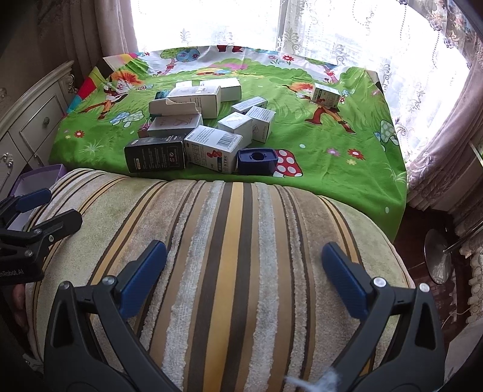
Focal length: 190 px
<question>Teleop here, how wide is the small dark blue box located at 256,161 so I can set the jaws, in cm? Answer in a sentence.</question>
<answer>For the small dark blue box located at 256,161, the width is 5.2 centimetres.</answer>
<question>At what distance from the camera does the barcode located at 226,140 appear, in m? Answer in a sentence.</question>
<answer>From where the picture was taken, the barcode located at 226,140 is about 0.230 metres away.</answer>
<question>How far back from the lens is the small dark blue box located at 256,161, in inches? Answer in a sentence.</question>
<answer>From where the picture was taken, the small dark blue box located at 256,161 is about 8.9 inches away.</answer>
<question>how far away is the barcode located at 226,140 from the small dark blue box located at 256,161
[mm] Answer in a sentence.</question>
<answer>The actual distance between the small dark blue box located at 256,161 and the barcode located at 226,140 is close to 47 millimetres.</answer>
